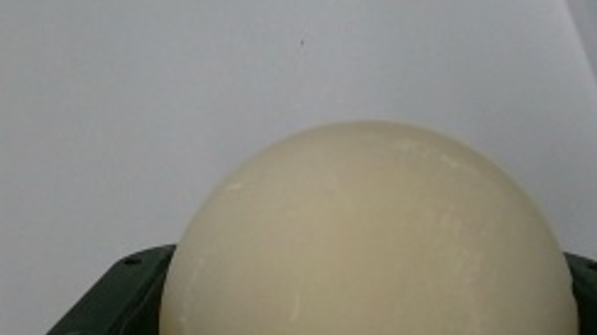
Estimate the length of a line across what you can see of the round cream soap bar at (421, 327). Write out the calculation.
Physical size ≈ 5.7 cm
Edges: (162, 327), (576, 327)
Size in pixels = 576 - 162 = 414 px
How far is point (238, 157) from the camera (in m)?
0.161
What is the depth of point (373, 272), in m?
0.064
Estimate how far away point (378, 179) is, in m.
0.068
